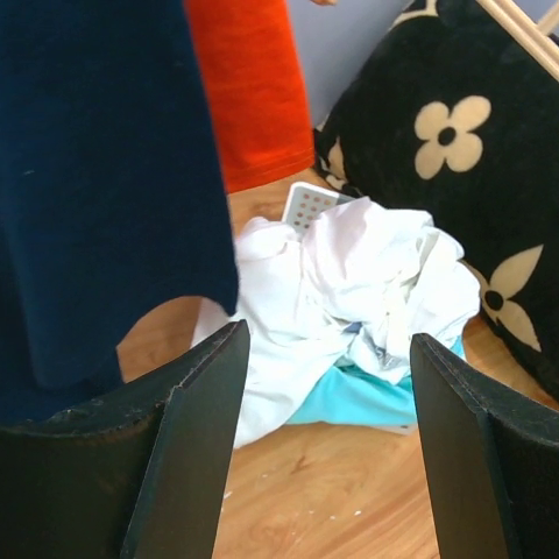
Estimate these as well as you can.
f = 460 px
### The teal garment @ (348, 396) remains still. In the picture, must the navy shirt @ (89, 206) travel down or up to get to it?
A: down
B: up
A

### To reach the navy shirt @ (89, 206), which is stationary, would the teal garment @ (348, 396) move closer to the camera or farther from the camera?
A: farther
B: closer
B

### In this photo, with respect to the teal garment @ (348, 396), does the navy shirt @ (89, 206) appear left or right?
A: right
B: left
B

